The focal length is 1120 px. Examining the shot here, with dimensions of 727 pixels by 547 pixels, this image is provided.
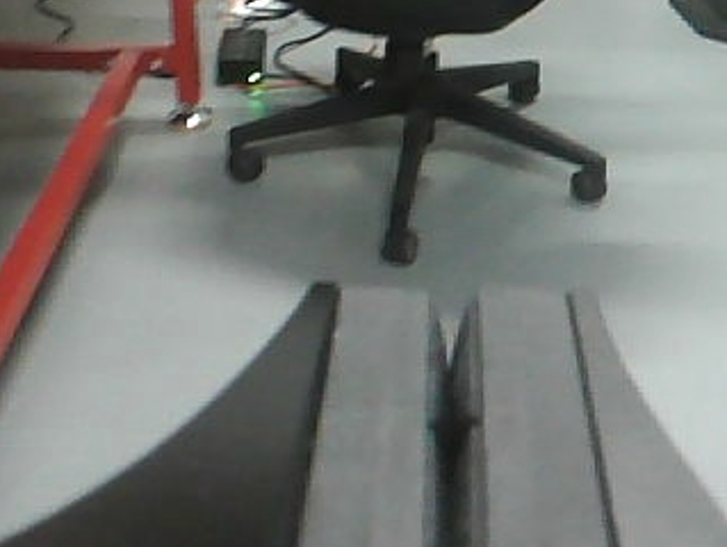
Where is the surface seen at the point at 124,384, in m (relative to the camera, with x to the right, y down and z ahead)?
(-0.298, 0.135, 1.463)

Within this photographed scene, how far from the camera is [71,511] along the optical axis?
8.8 centimetres

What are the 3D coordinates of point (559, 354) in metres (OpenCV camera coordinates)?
(0.019, 0.008, 0.109)

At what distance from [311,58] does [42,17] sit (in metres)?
0.631

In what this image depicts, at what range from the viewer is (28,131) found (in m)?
2.006

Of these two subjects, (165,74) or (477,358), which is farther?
(165,74)

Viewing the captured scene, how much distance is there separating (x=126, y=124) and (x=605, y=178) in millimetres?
856

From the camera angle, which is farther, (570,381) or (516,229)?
(516,229)

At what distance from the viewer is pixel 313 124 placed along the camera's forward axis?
72.31 inches

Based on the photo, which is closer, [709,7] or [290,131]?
[290,131]

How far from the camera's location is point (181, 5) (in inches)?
74.30

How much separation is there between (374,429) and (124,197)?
1.780 m

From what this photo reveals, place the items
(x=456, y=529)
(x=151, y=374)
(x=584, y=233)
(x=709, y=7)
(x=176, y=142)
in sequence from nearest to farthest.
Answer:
(x=456, y=529) < (x=151, y=374) < (x=584, y=233) < (x=176, y=142) < (x=709, y=7)

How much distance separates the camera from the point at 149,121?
2038 millimetres

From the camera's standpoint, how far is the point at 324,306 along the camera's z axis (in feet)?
0.378

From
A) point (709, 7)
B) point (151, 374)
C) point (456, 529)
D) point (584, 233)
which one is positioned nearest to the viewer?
point (456, 529)

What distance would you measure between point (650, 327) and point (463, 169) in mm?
488

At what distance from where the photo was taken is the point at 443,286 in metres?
1.635

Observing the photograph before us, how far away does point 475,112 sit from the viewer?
1.807m

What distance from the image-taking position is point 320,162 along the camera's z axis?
191.9 cm

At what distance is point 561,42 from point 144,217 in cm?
103.5

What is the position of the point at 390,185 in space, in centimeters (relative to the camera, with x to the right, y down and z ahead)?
(4.5, -14.5, 185.5)

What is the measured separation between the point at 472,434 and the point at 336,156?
72.80 inches
